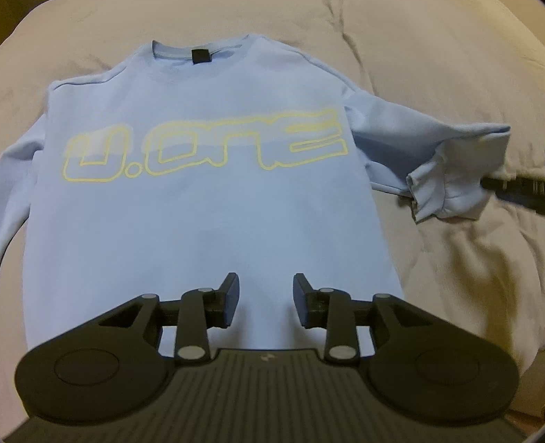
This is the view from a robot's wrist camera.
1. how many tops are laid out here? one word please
one
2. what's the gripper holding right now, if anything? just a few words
nothing, its fingers look empty
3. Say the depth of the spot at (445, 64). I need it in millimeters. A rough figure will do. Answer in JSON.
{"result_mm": 301}
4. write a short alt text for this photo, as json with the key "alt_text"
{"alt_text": "a light blue long-sleeved top with yellow outlined lettering laid out on a beige fabric surface, with a black gripper in front"}
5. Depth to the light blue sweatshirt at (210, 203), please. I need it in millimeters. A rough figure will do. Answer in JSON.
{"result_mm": 228}
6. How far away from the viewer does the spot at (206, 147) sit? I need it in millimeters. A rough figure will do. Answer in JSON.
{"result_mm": 246}
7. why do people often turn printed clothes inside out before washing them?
it helps protect the print from rubbing and fading in the wash.
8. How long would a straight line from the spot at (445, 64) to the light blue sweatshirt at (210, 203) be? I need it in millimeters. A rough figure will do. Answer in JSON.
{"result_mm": 438}
